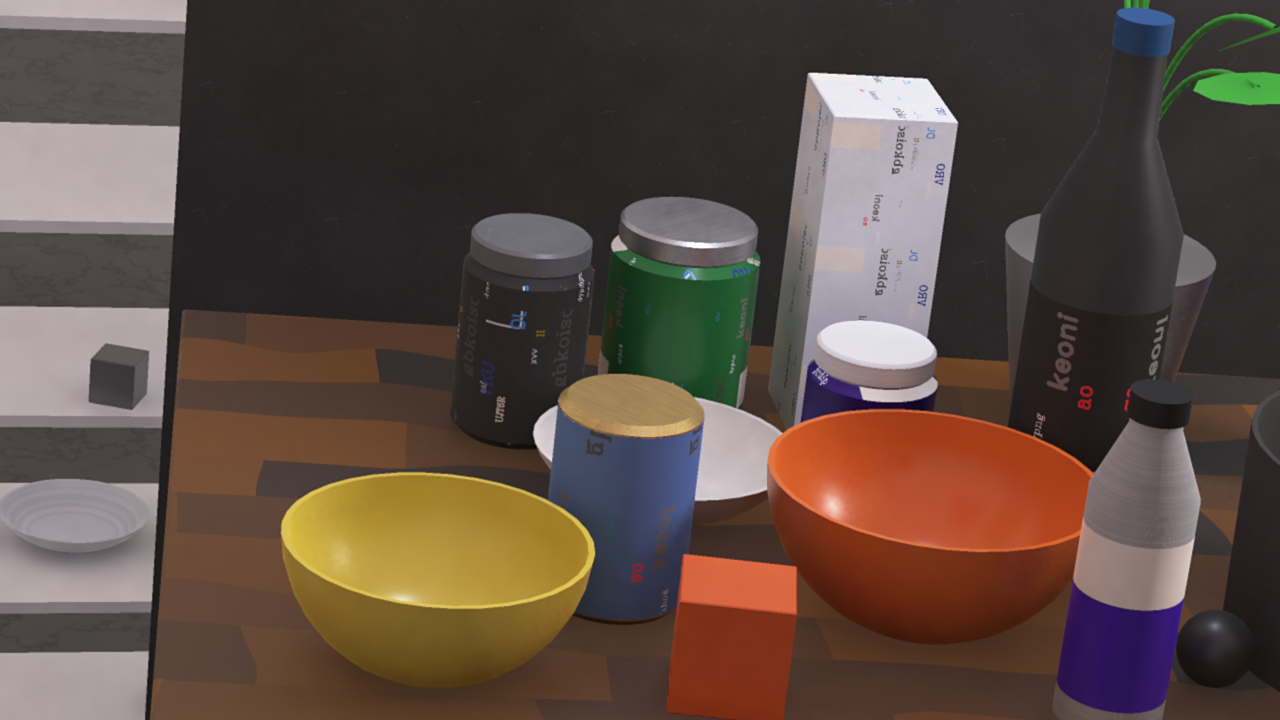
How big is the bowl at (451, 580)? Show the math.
True span ~ 14.1 cm
Opposite edges: (290, 580), (587, 580)
Span in pixels = 587 - 290 = 297 px
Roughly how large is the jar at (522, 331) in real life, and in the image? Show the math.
True span ~ 13.2 cm
Opposite edges: (511, 448), (534, 214)
Span in pixels = sqrt((534 - 511)**2 + (448 - 214)**2) = 235 px
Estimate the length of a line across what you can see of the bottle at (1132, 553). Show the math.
True span ~ 5.4 cm
Opposite edges: (1079, 544), (1189, 563)
Span in pixels = sqrt((1189 - 1079)**2 + (563 - 544)**2) = 112 px
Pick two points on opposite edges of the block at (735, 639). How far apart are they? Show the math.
True span ~ 5.7 cm
Opposite edges: (674, 633), (792, 646)
Span in pixels = sqrt((792 - 674)**2 + (646 - 633)**2) = 119 px
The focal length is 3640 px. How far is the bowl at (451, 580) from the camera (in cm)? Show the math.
Distance = focal length * true span / span in pixels = 3640 * 14.1 / 297 = 172.8 cm
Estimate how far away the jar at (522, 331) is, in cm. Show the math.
Distance = focal length * true span / span in pixels = 3640 * 13.2 / 235 = 204.5 cm
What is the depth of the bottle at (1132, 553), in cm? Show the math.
Distance = focal length * true span / span in pixels = 3640 * 5.4 / 112 = 175.5 cm
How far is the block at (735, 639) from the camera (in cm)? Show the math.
Distance = focal length * true span / span in pixels = 3640 * 5.7 / 119 = 174.4 cm
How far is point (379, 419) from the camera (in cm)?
205.1
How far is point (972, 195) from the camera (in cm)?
240.4
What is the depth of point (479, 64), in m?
2.340
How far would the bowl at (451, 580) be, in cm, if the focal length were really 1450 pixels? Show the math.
Distance = focal length * true span / span in pixels = 1450 * 14.1 / 297 = 68.8 cm
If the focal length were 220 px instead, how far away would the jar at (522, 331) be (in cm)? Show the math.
Distance = focal length * true span / span in pixels = 220 * 13.2 / 235 = 12.4 cm
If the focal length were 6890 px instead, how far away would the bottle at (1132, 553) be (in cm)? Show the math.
Distance = focal length * true span / span in pixels = 6890 * 5.4 / 112 = 332.2 cm
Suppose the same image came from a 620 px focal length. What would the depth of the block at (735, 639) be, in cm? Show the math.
Distance = focal length * true span / span in pixels = 620 * 5.7 / 119 = 29.7 cm
